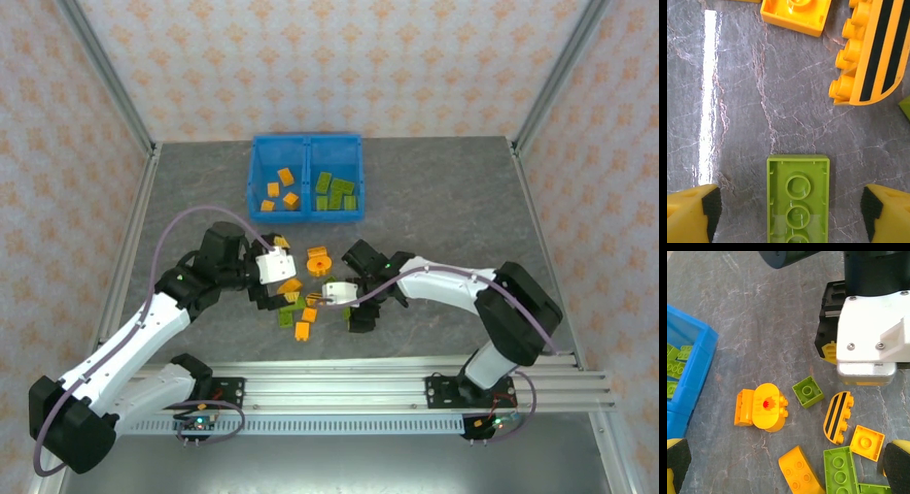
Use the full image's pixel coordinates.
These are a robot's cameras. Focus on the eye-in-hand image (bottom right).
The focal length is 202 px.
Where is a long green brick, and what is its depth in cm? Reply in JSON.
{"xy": [842, 472], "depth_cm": 21.2}
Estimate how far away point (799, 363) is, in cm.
31.8
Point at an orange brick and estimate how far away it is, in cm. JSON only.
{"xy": [799, 472], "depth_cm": 23.7}
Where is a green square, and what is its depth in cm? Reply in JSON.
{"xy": [807, 391], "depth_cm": 27.9}
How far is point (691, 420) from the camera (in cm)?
34.4
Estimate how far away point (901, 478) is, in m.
0.08
